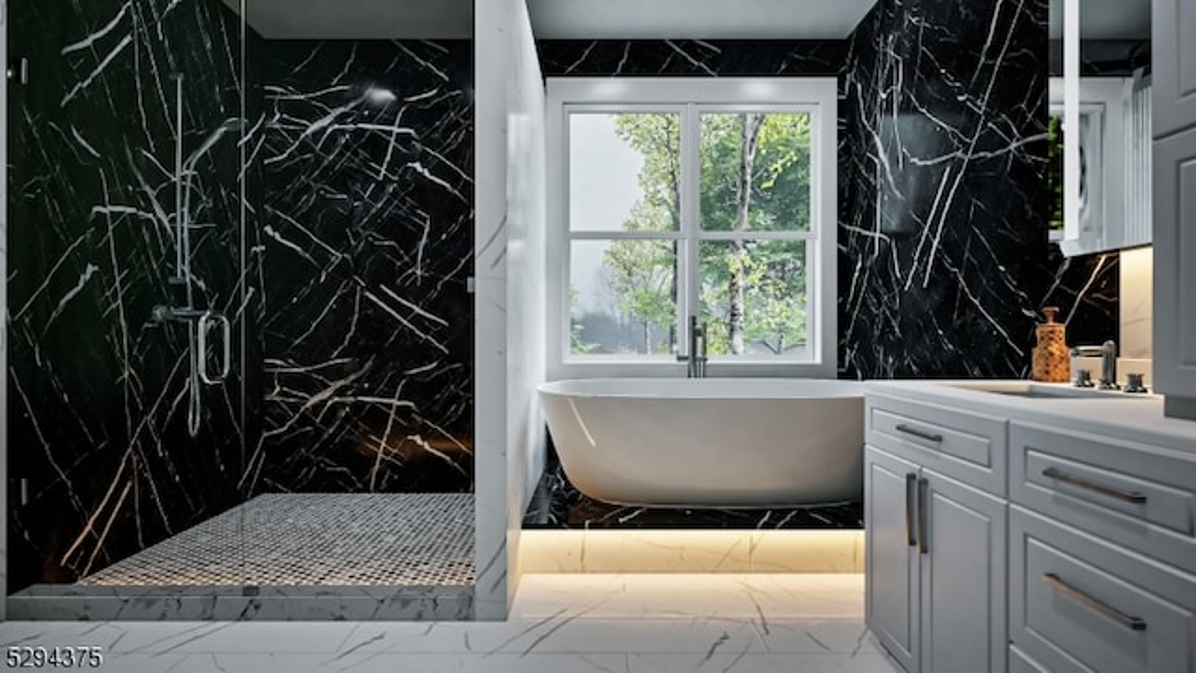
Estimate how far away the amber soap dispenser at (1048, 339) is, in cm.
246.3
